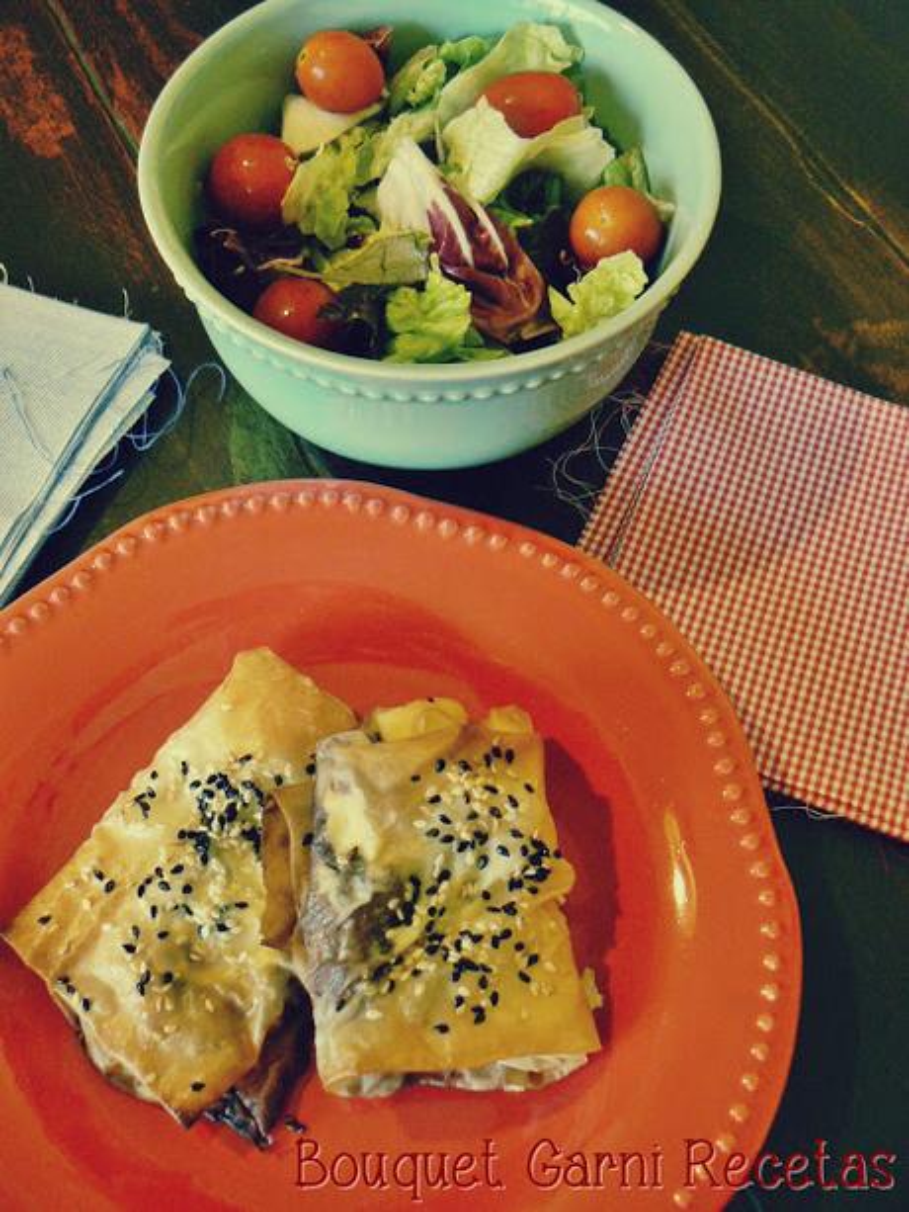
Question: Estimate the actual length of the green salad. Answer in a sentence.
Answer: It comes to about 0.138 meters.

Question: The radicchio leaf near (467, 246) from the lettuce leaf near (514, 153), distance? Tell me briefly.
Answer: Just about 0.033 meters.

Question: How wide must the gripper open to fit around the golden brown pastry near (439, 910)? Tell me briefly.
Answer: The golden brown pastry near (439, 910): about 0.075 meters.

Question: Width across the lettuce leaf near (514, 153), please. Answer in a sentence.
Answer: It measures about 0.051 meters.

